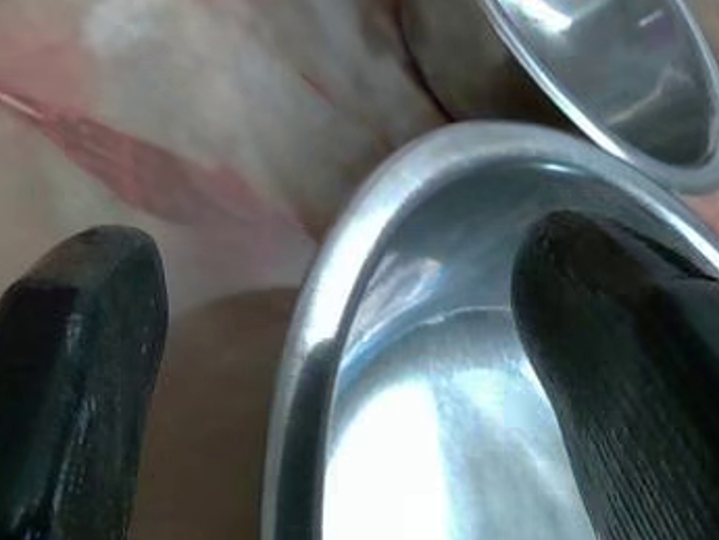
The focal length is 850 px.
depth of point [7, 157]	134 mm
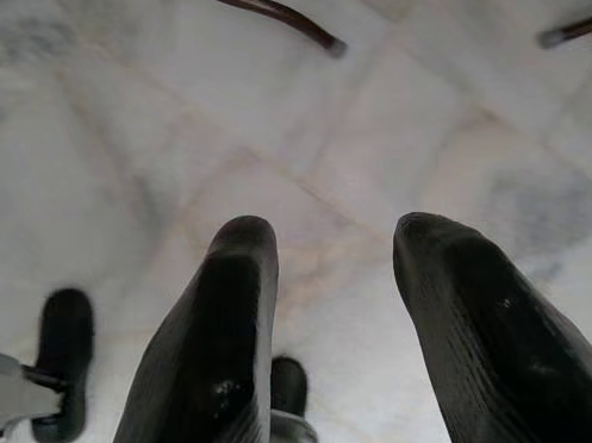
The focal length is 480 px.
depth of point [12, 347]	647 mm
